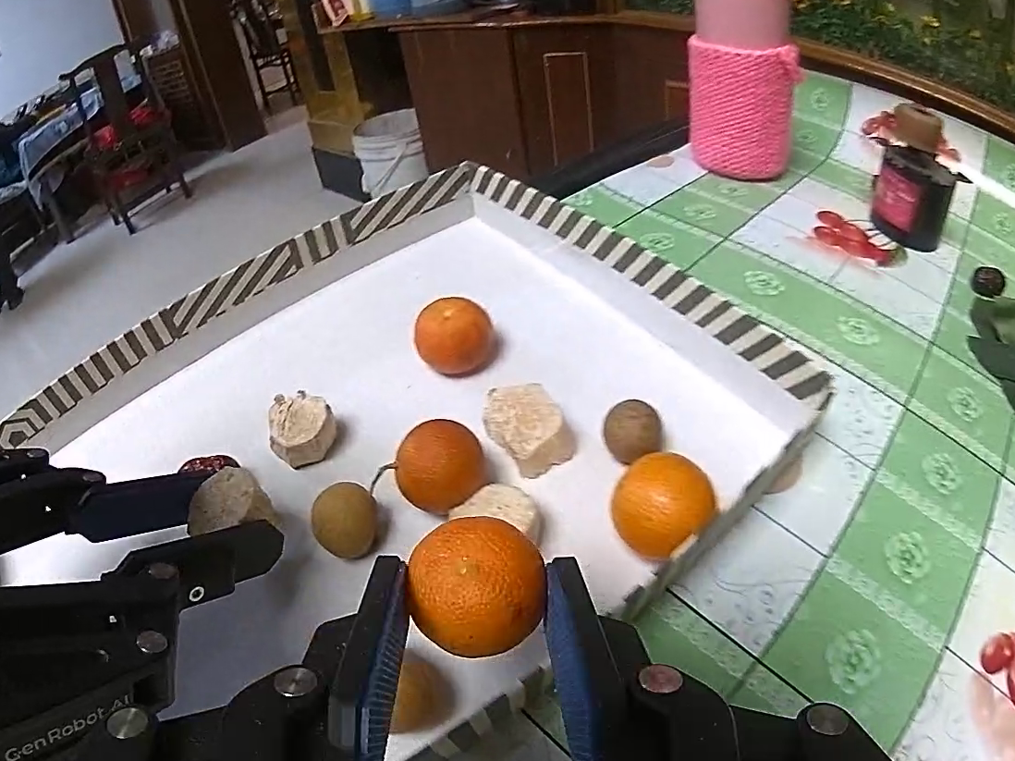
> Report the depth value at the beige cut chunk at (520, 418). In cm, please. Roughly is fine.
Depth: 20 cm.
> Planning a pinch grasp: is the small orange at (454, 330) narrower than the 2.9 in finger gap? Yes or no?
yes
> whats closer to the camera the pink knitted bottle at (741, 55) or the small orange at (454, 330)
The small orange is closer to the camera.
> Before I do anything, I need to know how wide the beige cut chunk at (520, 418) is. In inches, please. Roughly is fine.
It's about 1 in across.
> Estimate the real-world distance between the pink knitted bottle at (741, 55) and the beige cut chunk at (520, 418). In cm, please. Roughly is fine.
Approximately 29 cm.
